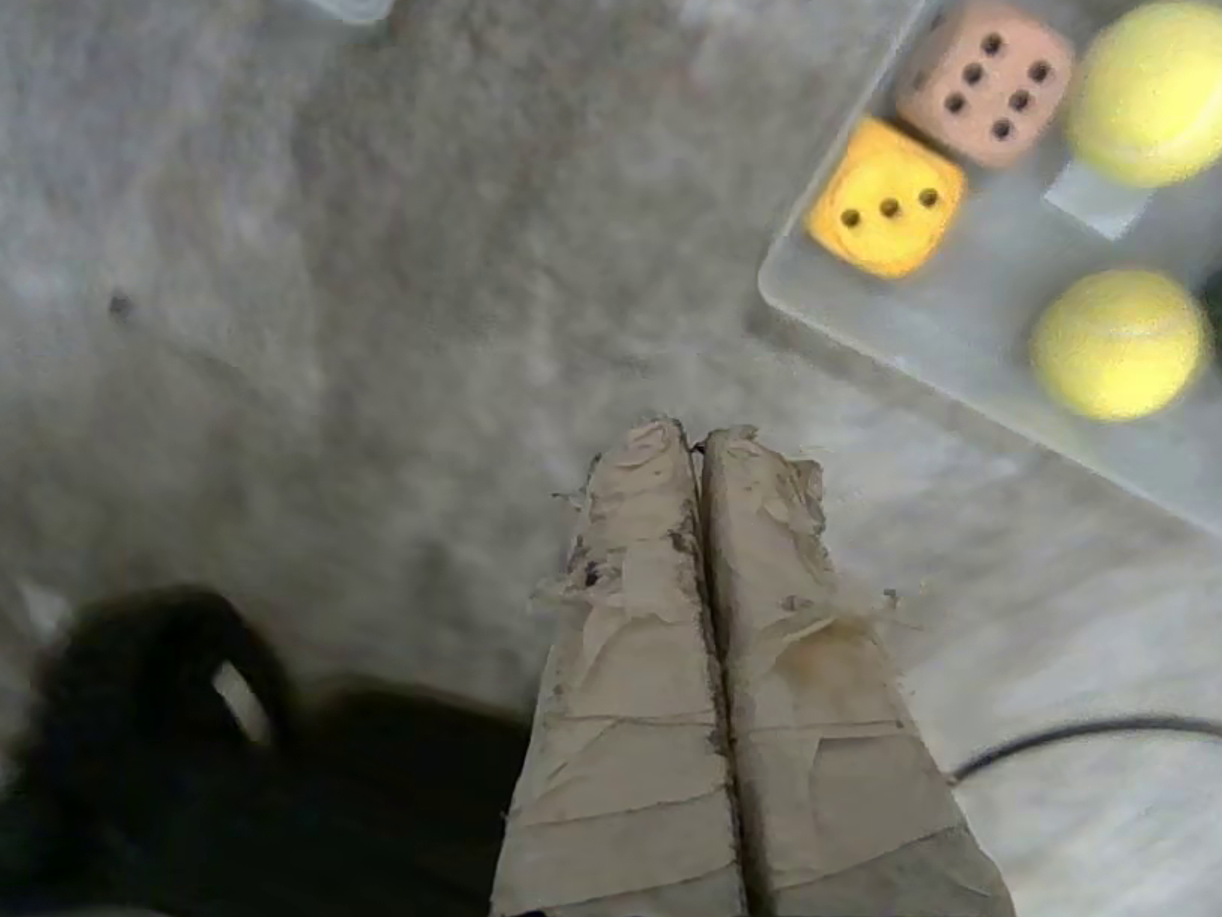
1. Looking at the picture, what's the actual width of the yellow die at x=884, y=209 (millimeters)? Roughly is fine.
Roughly 49 millimeters
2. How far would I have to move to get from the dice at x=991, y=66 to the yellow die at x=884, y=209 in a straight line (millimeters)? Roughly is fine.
Roughly 60 millimeters
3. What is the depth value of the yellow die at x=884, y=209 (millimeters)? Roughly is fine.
Roughly 377 millimeters
